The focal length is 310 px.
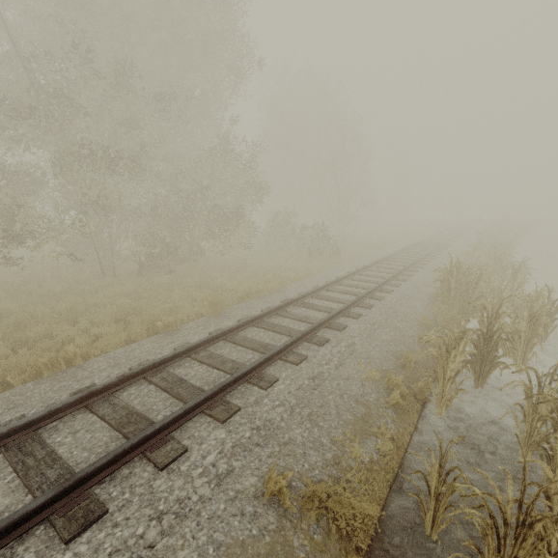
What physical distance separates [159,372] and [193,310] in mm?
4615

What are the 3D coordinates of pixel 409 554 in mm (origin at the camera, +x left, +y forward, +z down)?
(-1465, 3450, 3093)

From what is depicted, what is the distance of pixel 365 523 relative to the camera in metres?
3.34

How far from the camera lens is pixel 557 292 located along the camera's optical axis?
1418 cm

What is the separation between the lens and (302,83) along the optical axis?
33592 mm

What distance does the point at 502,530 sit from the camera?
8.98 ft

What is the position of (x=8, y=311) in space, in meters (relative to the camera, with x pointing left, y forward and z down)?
(8.72, 9.90, 1.05)

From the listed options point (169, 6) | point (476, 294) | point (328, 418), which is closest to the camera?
point (328, 418)

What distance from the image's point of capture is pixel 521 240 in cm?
3250

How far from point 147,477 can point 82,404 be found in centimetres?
192

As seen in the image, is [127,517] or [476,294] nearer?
[127,517]

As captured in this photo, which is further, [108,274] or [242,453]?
[108,274]

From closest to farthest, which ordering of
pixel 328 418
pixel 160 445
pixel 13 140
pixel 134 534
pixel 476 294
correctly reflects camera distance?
pixel 134 534 → pixel 160 445 → pixel 328 418 → pixel 476 294 → pixel 13 140

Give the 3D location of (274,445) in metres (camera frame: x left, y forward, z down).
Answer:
(0.06, 4.20, 2.27)

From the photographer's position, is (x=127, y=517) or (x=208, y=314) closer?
(x=127, y=517)

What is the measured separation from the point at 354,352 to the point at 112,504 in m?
5.00

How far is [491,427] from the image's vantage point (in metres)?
5.46

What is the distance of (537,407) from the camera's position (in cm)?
453

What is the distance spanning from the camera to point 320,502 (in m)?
3.54

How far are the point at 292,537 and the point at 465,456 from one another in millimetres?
3257

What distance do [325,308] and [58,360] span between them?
650 cm

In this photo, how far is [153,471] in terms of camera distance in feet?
11.9
